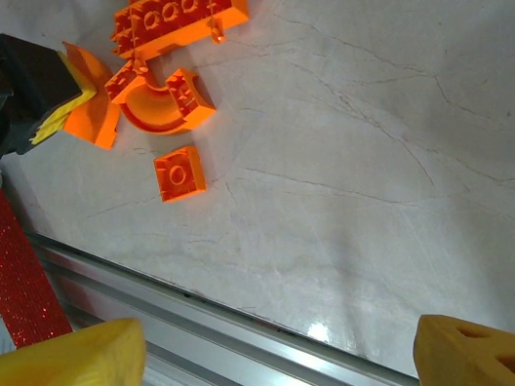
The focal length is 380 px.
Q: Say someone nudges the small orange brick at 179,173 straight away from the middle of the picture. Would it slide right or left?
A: left
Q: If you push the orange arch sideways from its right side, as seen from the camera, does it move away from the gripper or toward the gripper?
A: away from the gripper
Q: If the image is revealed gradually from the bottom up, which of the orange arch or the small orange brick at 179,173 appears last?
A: the orange arch
